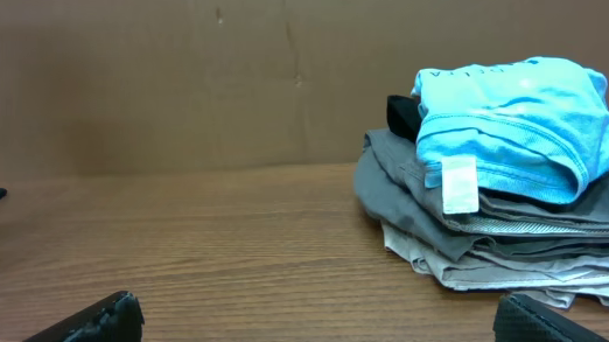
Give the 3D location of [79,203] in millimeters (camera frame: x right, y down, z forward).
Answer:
(-362, 53, 619)

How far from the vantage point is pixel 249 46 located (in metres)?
0.576

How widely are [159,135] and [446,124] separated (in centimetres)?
50.6

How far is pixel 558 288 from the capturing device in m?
0.307

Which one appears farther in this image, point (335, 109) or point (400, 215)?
point (335, 109)

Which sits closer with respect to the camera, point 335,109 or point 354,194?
point 354,194

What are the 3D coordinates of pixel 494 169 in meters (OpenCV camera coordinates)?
(0.158, -0.001, 0.309)

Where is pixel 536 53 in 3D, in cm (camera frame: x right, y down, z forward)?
(33.3, -17.0, 53.0)

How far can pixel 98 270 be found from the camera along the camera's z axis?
1.453ft

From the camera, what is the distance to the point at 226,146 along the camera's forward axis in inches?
25.87

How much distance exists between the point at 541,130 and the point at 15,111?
0.801 metres

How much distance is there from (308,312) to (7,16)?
644 millimetres

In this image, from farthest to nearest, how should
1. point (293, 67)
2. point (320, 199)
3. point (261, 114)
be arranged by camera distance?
point (261, 114)
point (293, 67)
point (320, 199)

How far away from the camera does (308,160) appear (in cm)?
64.9

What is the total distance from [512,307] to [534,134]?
271 mm

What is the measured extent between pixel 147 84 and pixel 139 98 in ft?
0.101

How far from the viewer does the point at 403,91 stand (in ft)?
1.896

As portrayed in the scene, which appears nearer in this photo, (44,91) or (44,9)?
(44,9)

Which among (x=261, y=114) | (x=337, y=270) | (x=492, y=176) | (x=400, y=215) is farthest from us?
(x=261, y=114)

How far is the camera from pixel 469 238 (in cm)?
31.1

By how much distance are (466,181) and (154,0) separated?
1.657ft

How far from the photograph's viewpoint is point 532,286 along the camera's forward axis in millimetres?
312

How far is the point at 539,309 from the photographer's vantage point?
0.255 feet
